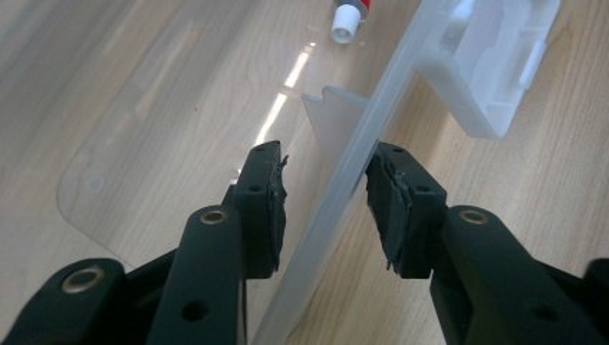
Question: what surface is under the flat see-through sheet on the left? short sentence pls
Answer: A light wood-grain surface is under it.

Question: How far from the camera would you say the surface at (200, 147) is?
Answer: 7.4 in

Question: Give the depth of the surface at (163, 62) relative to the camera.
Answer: 8.3 in

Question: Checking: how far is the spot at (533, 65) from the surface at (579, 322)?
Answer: 4.0 in

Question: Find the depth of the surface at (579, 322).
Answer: 1.9 in

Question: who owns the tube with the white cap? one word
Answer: Unknown

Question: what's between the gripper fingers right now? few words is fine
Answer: edge of a translucent plastic piece

